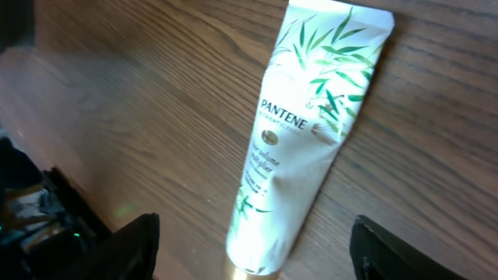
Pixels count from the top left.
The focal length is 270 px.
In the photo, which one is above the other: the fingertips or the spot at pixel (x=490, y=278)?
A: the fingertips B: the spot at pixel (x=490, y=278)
A: the fingertips
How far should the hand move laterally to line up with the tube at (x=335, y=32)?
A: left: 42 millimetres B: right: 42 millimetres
B: right: 42 millimetres
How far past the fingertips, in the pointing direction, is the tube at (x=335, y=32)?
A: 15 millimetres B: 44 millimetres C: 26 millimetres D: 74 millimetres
D: 74 millimetres
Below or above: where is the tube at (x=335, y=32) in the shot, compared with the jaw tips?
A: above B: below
A: above
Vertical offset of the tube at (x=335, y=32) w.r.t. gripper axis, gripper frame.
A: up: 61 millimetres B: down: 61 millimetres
A: up: 61 millimetres
